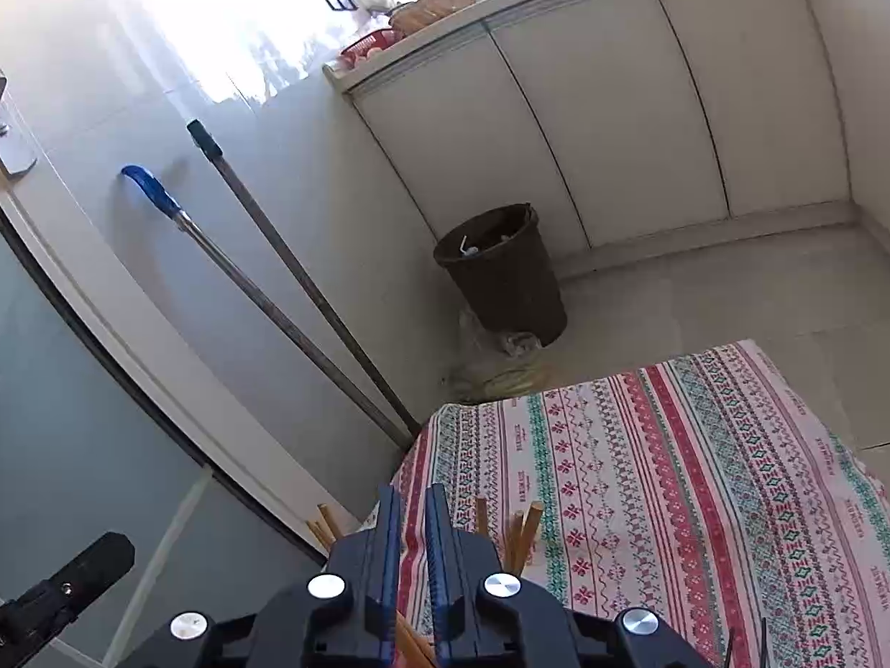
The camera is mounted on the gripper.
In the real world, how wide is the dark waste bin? 20.8 cm
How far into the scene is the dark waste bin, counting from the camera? 91.4 cm
